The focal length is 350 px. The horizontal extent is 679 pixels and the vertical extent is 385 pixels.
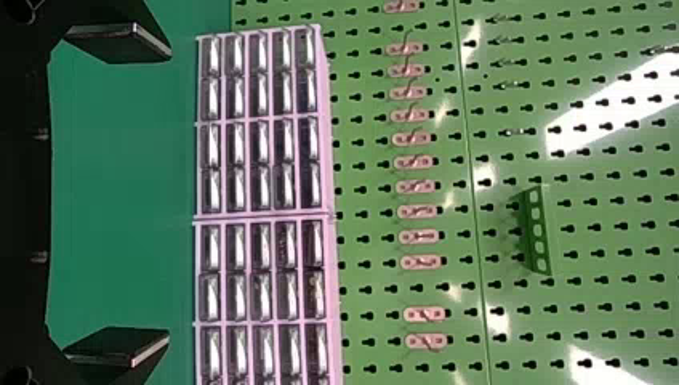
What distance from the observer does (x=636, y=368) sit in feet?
2.033

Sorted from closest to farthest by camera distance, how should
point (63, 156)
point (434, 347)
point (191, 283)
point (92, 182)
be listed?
point (63, 156) → point (92, 182) → point (191, 283) → point (434, 347)

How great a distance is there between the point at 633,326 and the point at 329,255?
0.578m

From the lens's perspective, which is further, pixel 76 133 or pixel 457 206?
pixel 457 206

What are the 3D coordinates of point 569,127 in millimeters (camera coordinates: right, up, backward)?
(458, 137, -689)

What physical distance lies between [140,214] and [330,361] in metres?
0.346

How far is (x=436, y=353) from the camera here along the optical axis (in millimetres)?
654

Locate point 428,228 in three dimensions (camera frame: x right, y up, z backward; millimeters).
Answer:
(173, -65, -686)

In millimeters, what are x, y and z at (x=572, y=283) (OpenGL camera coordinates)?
(446, -169, -661)

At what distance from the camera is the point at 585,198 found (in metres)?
0.669

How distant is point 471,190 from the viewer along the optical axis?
689 millimetres

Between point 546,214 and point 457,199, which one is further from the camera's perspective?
point 457,199

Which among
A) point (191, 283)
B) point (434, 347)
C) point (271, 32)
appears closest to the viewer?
point (191, 283)

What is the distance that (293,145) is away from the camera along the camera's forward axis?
57.4cm

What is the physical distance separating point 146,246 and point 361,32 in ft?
1.958

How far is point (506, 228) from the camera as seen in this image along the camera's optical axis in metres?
0.674

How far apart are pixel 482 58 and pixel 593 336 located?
1.904ft

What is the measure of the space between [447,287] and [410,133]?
31.9 cm

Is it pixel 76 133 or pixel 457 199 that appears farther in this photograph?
pixel 457 199

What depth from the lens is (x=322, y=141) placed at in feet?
1.910

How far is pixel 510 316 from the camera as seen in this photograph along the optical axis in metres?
0.651

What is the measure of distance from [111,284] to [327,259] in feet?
0.954

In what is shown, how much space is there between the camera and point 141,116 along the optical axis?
0.456 m
